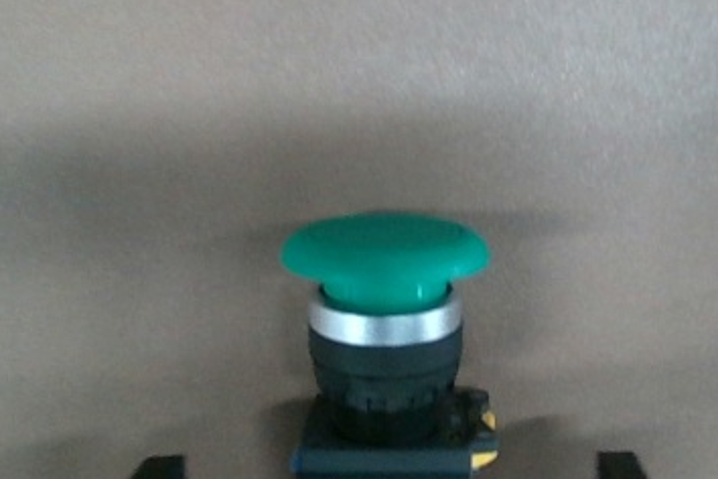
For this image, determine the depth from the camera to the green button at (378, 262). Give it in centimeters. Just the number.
13.9
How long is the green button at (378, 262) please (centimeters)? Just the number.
3.6
